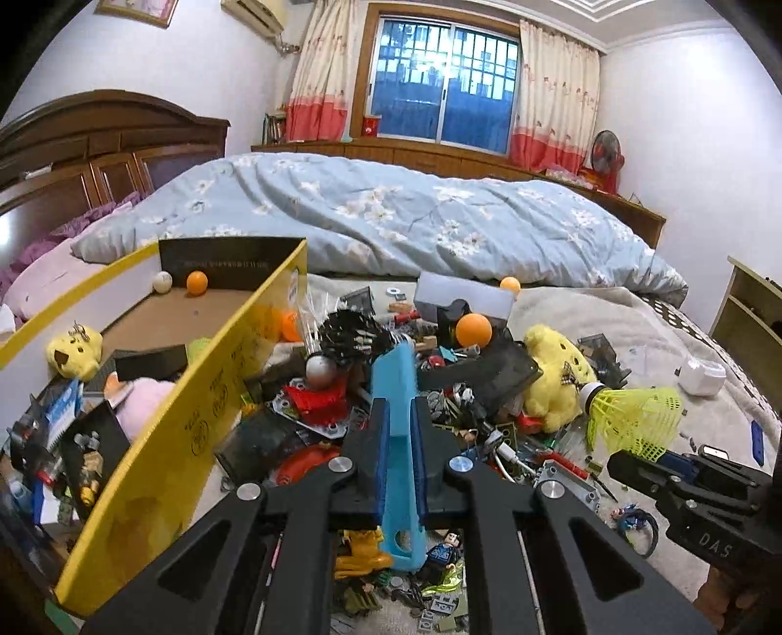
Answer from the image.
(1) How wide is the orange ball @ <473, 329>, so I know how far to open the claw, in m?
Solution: approximately 0.039 metres
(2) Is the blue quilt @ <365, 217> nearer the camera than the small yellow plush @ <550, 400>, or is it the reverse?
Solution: the small yellow plush
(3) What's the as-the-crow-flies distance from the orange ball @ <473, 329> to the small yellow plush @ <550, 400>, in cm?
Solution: approximately 11.6 centimetres
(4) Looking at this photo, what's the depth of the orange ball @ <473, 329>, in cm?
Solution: approximately 30.8 centimetres
